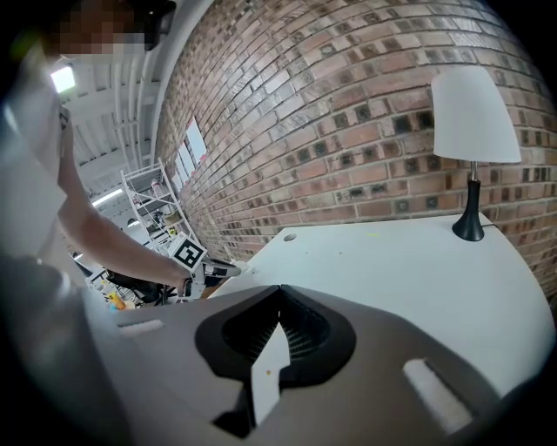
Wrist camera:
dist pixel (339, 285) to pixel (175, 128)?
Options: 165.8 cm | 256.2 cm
165.8 cm

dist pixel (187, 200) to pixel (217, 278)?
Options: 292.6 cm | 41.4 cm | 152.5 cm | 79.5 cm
152.5 cm

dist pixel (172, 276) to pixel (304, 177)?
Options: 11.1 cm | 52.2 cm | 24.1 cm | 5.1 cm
52.2 cm

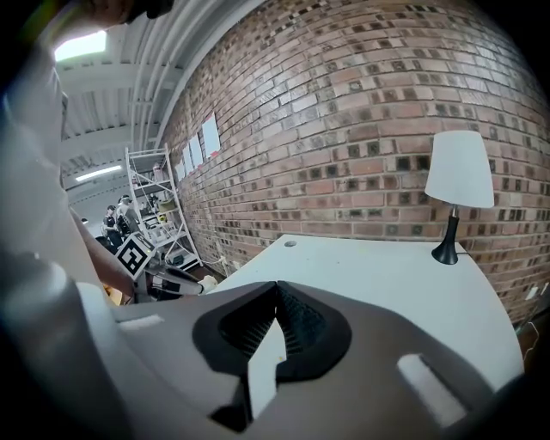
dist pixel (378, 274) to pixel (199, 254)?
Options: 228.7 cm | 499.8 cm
228.7 cm

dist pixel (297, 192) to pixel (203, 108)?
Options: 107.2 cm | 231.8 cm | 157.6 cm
107.2 cm

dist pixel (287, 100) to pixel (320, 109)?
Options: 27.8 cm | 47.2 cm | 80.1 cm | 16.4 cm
16.4 cm

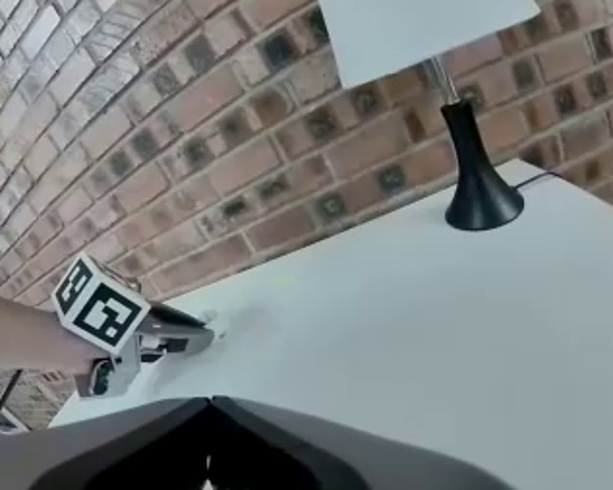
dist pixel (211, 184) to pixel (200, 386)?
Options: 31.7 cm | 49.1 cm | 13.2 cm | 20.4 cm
31.7 cm

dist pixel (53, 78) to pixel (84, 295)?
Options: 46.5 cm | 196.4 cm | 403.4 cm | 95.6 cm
46.5 cm

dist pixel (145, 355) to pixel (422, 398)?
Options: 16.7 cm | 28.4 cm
28.4 cm

